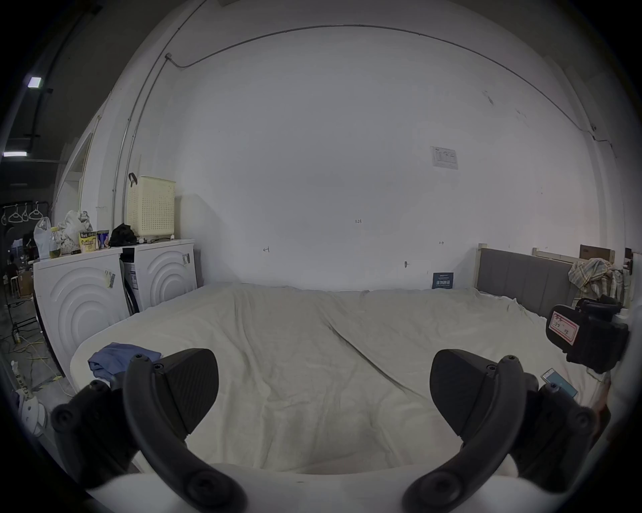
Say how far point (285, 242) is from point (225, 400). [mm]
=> 1073
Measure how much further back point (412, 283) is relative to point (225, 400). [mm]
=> 907
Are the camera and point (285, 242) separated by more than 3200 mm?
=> No.
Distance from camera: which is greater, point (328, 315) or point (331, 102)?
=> point (331, 102)
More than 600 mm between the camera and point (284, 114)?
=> Yes.
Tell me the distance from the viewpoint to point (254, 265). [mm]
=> 1349
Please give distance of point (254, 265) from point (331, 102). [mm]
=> 1374
